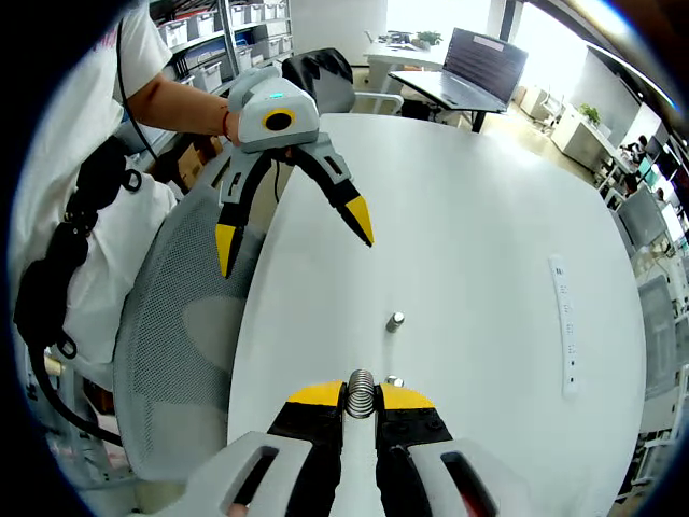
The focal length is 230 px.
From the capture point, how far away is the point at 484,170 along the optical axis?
46.0 cm

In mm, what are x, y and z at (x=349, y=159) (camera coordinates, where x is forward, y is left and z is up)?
(457, 14, 252)

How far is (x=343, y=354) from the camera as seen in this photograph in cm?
29.5

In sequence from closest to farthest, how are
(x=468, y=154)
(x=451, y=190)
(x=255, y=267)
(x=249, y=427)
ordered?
(x=249, y=427)
(x=255, y=267)
(x=451, y=190)
(x=468, y=154)

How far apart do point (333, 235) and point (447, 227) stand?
20.3cm

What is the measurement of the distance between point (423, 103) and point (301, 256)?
7.794ft

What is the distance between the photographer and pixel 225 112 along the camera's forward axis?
20.0cm

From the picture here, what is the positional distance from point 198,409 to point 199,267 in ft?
0.713

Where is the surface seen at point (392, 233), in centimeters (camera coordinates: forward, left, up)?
(37.5, -6.1, 6.9)

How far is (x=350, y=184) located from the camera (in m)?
0.210

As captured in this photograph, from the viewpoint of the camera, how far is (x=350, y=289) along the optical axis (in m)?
0.334

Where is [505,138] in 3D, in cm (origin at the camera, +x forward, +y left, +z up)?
(188.4, -174.6, 159.1)

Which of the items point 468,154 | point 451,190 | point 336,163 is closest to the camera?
point 336,163

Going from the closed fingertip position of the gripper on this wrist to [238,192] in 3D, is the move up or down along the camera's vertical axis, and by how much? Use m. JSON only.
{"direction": "up", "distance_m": 0.139}

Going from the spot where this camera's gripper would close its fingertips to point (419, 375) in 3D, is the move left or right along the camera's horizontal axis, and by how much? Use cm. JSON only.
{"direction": "right", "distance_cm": 8.3}

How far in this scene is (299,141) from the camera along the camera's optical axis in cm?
19.3

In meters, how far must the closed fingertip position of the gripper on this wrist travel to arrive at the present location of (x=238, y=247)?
0.162

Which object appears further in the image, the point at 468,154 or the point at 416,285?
the point at 468,154

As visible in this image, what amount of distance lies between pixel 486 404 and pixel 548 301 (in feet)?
0.772

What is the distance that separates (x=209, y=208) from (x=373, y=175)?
12.45 inches

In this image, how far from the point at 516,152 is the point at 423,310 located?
640 mm

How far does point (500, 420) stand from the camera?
244mm

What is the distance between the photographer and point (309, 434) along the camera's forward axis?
0.062 meters

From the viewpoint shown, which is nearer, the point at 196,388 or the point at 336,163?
the point at 336,163

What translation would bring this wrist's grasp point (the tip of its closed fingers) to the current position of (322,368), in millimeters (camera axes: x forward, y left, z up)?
(162, 49, -65)

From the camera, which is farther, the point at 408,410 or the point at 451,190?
the point at 451,190

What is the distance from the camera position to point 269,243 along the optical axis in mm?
367
